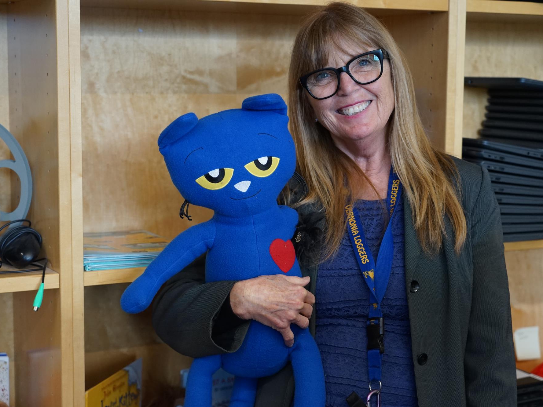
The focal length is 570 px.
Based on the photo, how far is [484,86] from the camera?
1689 mm

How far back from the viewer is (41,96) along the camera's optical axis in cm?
114

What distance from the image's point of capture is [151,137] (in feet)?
4.90

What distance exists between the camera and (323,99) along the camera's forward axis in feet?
3.96

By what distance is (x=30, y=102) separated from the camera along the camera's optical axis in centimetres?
121

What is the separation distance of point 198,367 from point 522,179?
1.01m

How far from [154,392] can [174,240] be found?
702mm

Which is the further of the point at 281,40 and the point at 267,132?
the point at 281,40

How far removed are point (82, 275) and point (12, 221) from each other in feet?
0.68

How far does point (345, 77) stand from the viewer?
117cm

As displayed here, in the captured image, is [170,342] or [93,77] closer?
[170,342]

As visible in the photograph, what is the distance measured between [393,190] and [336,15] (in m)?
0.39

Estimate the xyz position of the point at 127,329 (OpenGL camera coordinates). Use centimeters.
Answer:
(-38, -34, -153)

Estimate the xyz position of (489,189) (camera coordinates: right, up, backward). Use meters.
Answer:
(0.46, 0.03, -1.23)

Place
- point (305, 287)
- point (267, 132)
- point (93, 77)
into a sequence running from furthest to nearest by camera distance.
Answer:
point (93, 77) → point (305, 287) → point (267, 132)

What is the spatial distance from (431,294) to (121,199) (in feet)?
2.64

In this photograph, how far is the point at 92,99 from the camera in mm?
1424

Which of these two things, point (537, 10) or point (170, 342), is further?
point (537, 10)

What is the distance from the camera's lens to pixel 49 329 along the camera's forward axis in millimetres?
1154

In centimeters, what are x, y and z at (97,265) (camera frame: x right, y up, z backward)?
(-34, -12, -112)

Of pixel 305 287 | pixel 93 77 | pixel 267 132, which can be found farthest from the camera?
pixel 93 77

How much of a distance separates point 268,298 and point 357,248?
27 cm

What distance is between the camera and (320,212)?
1.20 m
